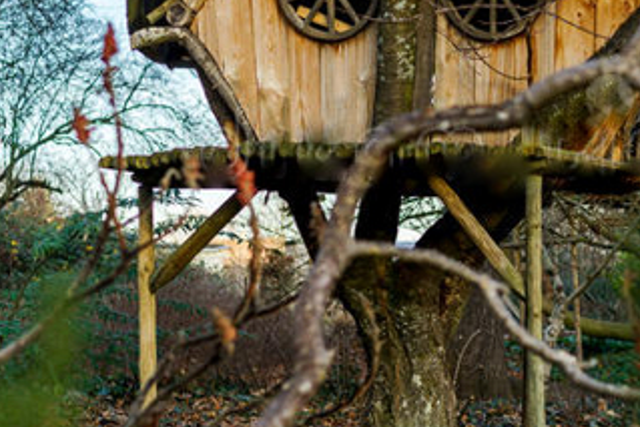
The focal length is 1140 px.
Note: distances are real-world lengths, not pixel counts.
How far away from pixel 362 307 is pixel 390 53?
152 cm

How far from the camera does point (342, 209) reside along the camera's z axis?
1.86m

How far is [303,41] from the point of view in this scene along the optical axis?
6.74 metres

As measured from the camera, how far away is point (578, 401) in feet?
42.6

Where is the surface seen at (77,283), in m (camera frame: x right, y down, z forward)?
(-0.23, 0.07, 1.17)

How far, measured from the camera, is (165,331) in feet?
44.8

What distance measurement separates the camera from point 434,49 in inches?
262

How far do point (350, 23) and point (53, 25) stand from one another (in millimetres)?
7842

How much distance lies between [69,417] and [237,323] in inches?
40.5

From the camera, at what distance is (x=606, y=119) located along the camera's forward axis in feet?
21.8

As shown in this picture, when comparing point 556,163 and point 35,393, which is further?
point 556,163

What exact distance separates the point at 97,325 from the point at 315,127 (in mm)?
6432

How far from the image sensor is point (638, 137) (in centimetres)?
906

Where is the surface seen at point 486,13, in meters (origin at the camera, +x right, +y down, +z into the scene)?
(1.01, -1.22, 6.82)

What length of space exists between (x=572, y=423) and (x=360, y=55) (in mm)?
6915

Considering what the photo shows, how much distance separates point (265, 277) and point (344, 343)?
1.45m

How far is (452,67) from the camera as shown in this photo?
6.69m

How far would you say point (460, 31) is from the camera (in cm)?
664

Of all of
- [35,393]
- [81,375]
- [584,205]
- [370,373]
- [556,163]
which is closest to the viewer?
[35,393]

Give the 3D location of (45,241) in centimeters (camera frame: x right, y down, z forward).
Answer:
(-338, 33, 1496)

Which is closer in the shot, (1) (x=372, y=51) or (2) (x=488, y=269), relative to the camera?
(1) (x=372, y=51)

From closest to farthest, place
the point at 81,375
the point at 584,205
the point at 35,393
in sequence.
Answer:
the point at 35,393, the point at 81,375, the point at 584,205

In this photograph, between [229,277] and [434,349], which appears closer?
[434,349]
